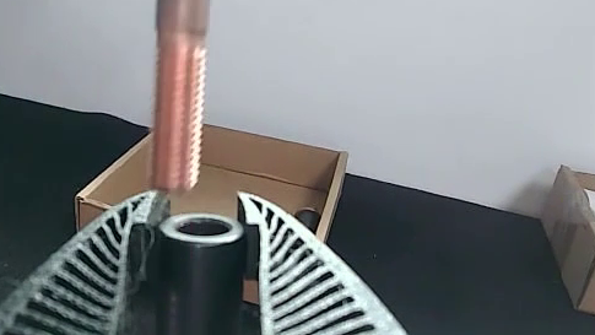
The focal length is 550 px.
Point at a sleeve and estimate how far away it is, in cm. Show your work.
Position in the image: (198, 314)
Edge pixels: (156, 307), (239, 307)
Apparent size = 239 - 156 = 83 px
Actual size: about 1.8 cm
Depth = focal length * actual size / apparent size = 550 * 1.8 / 83 = 11.9 cm
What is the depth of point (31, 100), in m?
0.63
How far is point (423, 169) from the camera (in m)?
0.48
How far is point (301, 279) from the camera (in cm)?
10.3
